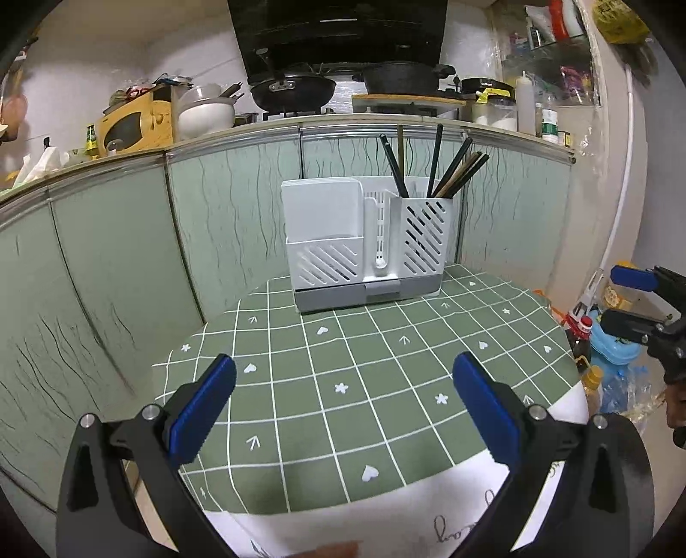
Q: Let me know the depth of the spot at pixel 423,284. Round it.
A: 40 centimetres.
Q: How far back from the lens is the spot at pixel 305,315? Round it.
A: 39 centimetres.
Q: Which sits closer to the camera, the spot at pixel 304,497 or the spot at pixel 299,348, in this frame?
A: The spot at pixel 304,497.
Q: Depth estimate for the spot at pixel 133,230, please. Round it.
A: 54 centimetres.
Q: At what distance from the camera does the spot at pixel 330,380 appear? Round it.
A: 28 centimetres.
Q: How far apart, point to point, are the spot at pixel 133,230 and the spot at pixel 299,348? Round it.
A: 61 centimetres.
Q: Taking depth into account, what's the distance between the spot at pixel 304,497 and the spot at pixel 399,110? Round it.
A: 110 centimetres.
